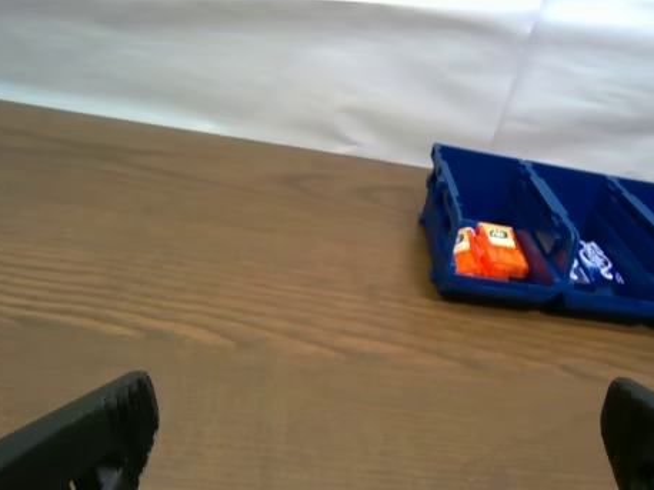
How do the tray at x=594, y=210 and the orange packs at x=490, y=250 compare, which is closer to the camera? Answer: Looks like the orange packs.
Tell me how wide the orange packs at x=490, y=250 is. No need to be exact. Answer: Looks like 4 centimeters.
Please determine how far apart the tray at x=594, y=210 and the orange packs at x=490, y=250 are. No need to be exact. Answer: About 18 centimeters apart.
